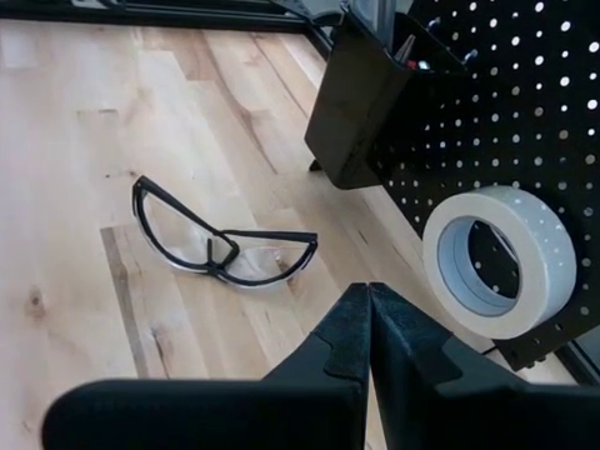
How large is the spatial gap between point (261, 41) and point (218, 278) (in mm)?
426

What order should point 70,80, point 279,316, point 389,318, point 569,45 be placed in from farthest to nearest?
point 70,80, point 279,316, point 569,45, point 389,318

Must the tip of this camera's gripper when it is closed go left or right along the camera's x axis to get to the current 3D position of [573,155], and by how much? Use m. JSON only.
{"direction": "right", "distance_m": 0.169}

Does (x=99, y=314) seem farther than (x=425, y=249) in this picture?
No

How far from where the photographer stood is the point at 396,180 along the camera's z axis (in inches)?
15.56

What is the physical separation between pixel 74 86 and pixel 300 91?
269 millimetres

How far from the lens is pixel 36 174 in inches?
14.47

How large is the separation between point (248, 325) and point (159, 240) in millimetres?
108

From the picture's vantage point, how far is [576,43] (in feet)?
0.83

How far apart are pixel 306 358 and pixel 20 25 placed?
59.8 centimetres

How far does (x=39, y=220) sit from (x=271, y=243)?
19.0cm

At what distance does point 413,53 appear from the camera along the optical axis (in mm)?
325

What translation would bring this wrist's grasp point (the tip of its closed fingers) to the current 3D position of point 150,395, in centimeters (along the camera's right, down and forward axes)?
(-3.1, -0.4, -7.3)

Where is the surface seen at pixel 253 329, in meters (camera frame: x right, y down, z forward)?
(-0.037, 0.083, 0.324)

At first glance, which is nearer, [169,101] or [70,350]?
[70,350]

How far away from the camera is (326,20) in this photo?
0.66m

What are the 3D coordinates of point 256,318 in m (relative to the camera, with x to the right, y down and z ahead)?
(-0.034, 0.075, 0.330)

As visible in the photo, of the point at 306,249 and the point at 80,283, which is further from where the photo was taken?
the point at 306,249

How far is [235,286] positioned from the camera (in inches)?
13.53

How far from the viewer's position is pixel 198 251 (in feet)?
1.17

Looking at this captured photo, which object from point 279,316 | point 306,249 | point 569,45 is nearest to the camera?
point 569,45

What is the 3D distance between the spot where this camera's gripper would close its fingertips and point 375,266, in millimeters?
293

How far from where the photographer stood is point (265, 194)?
420mm

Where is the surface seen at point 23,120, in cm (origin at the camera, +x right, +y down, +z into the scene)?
(-26.3, -9.9, 40.3)

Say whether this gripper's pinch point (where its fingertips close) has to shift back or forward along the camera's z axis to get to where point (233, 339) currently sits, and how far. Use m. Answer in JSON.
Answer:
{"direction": "forward", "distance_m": 0.207}

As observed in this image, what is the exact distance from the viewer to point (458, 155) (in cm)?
33.4

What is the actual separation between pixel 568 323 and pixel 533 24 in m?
0.22
